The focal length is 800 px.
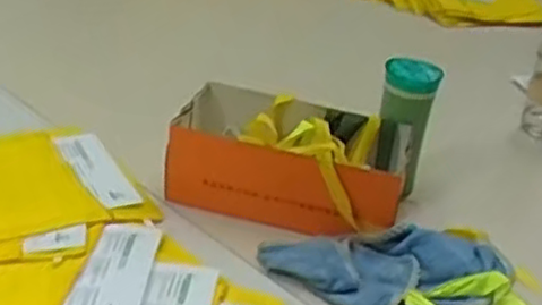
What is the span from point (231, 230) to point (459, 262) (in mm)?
286

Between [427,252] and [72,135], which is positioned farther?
[72,135]

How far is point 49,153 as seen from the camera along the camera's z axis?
1116 millimetres

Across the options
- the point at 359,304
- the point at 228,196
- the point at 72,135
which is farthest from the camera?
the point at 72,135

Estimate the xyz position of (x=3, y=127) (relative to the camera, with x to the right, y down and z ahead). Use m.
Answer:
(-0.401, -0.037, 1.206)

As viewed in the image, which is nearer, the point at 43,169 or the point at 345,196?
the point at 345,196

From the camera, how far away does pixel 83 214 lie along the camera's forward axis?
0.985 meters

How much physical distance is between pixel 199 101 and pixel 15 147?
0.266 metres

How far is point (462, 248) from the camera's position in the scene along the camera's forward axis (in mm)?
989

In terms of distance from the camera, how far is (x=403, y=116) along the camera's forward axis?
1.053 metres

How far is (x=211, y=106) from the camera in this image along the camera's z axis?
1.136 metres

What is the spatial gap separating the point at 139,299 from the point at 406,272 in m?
0.323

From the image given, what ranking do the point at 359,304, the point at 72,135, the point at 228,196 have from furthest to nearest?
1. the point at 72,135
2. the point at 228,196
3. the point at 359,304

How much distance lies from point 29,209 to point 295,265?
13.41 inches

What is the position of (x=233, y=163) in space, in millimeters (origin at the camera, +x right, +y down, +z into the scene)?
(-47, 14, 1013)

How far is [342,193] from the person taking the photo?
980 mm

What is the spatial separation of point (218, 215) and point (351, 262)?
193mm

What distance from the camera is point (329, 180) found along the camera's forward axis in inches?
38.46

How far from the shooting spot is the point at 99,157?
1.116m

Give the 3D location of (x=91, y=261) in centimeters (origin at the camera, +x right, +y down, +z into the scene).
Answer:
(-20.3, 12.3, 90.2)

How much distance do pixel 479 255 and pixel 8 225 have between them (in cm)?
58.5

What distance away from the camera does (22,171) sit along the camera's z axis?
1079mm
